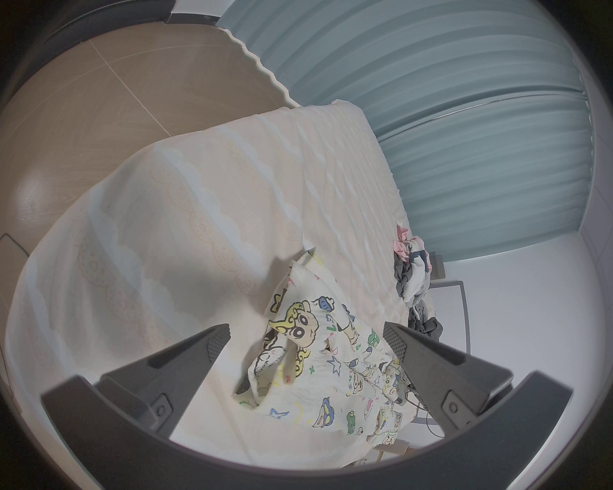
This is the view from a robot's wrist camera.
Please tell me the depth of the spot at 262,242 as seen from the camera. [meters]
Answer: 0.158 m
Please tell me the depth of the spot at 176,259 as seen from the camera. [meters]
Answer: 0.097 m
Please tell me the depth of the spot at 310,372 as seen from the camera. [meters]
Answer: 0.125 m
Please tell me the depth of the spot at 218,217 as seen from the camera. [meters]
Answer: 0.129 m
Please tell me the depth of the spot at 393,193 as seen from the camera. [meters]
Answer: 0.855 m
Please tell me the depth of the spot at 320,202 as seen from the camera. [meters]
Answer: 0.253 m
